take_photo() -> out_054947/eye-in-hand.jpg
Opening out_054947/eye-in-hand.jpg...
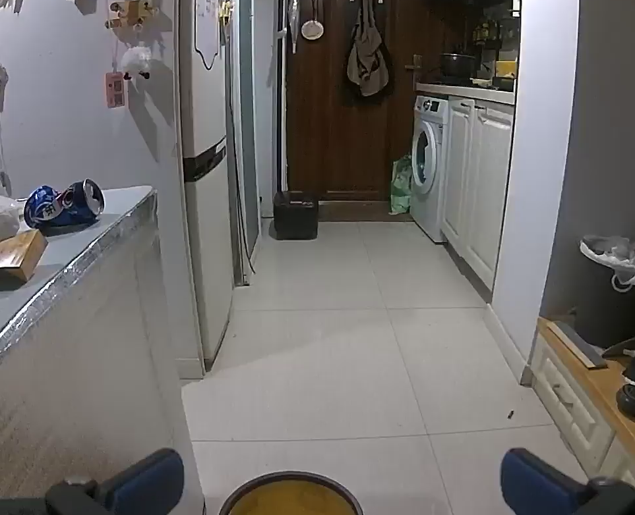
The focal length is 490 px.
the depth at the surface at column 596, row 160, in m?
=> 1.21 metres
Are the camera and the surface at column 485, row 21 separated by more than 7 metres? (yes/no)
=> no
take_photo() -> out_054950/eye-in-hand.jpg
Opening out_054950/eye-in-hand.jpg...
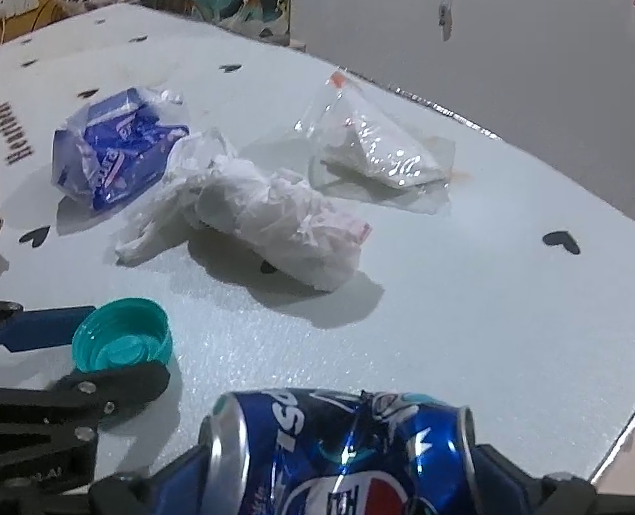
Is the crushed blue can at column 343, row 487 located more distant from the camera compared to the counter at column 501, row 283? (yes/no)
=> no
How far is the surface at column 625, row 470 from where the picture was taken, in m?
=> 0.89 metres
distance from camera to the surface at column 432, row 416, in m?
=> 0.12 metres
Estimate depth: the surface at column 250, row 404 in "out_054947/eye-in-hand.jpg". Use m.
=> 1.42 metres
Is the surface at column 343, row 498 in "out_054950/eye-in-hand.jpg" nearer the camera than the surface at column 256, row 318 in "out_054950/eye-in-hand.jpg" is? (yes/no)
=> yes
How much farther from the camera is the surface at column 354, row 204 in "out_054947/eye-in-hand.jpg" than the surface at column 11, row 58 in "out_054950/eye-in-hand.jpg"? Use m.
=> 2.71 metres
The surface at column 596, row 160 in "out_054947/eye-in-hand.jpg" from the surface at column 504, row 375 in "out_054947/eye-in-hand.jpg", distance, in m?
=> 0.77 metres
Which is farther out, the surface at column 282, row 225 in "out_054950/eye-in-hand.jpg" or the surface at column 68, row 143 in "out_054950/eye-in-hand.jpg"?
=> the surface at column 68, row 143 in "out_054950/eye-in-hand.jpg"
